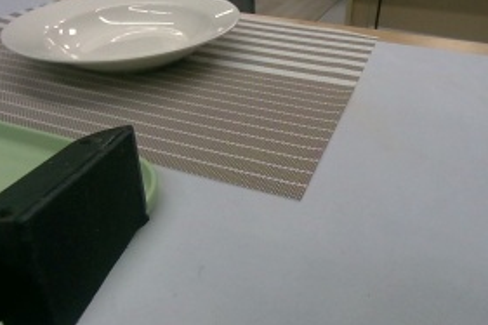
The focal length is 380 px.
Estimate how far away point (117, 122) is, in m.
0.281
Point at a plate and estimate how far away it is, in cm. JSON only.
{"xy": [120, 23], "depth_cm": 42.1}
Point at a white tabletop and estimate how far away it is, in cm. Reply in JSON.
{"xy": [334, 146], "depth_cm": 26.3}
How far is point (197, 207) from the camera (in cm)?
21.4
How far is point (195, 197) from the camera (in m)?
0.220
